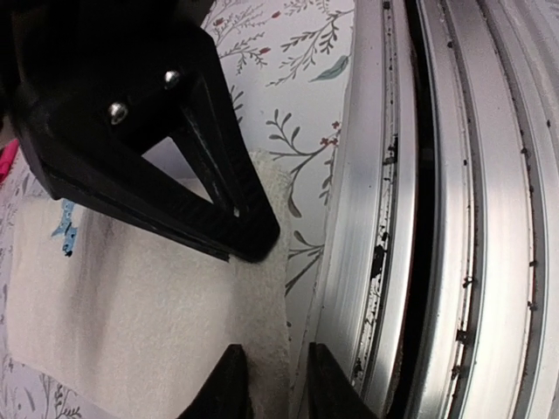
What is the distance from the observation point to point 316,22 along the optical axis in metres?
0.176

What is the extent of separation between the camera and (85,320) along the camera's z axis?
0.473 ft

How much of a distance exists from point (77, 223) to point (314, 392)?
188 millimetres

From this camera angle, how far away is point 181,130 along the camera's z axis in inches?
4.26

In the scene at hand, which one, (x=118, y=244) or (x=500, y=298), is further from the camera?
(x=118, y=244)

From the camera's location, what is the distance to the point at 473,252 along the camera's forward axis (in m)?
0.099

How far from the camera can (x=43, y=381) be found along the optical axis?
0.507 feet

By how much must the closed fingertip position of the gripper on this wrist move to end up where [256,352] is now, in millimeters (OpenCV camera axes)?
(-8, 0, 3)

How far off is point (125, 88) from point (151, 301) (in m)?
0.103

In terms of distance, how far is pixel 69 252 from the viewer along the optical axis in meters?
0.170

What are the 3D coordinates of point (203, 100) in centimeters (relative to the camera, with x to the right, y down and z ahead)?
(-2.4, -3.4, 9.1)

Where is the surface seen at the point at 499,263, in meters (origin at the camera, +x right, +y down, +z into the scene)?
(0.087, 0.023, 0.093)

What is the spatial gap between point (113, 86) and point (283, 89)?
113 mm

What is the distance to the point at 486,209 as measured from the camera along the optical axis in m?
0.102

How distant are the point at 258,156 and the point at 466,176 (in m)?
0.100

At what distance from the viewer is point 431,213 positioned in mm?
127

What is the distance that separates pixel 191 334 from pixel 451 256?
114 mm

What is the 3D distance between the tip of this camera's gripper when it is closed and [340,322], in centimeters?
3.3

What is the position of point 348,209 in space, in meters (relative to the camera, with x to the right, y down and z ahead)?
(0.032, 0.002, 0.131)

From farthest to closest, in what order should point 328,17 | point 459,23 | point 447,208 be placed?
point 328,17 > point 459,23 > point 447,208

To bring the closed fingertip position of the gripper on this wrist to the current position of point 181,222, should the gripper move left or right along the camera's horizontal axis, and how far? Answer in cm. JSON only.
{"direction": "left", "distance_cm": 2.7}

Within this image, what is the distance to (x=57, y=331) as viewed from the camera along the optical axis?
0.151 meters

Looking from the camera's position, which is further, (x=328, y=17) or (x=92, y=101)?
(x=328, y=17)

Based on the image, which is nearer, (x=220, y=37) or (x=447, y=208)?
(x=447, y=208)

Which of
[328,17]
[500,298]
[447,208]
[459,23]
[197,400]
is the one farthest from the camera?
[328,17]

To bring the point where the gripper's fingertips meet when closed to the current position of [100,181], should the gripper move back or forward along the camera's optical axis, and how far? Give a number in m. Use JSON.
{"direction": "back", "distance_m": 0.024}
